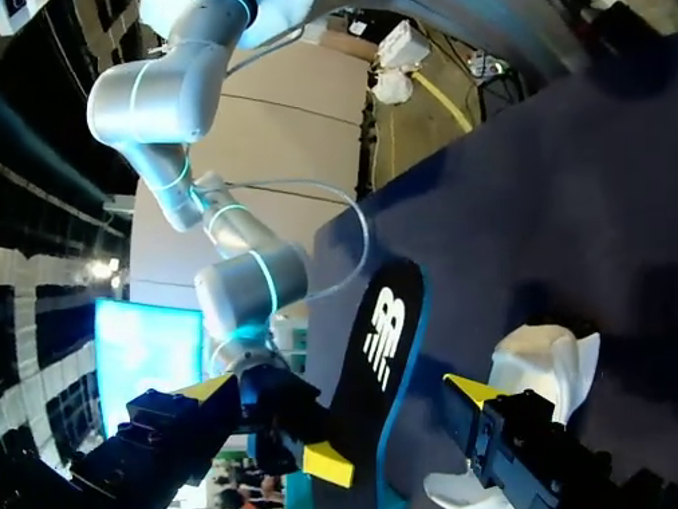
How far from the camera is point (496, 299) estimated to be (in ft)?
1.046

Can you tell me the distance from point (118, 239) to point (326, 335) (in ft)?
22.033

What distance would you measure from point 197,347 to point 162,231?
40.27 inches

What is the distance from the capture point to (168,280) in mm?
1870

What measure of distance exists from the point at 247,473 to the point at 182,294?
1.562 m

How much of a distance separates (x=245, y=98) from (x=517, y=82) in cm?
209.4

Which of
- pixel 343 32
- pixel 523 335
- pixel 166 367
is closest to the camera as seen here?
pixel 523 335

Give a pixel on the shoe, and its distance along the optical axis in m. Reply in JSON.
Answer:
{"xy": [539, 360], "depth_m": 0.158}

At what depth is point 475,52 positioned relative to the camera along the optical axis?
31.17 inches

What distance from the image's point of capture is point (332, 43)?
225.5 cm

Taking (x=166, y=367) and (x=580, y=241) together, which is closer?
(x=580, y=241)

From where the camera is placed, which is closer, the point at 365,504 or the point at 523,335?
the point at 365,504

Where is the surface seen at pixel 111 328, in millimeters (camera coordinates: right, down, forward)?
(-1220, 374, 1118)

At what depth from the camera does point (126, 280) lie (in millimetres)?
5113

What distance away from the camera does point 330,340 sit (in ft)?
2.658

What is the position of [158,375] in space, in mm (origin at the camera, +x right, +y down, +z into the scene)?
(-970, 631, 1191)

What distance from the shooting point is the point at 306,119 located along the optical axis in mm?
2300

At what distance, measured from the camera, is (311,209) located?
229.9 centimetres
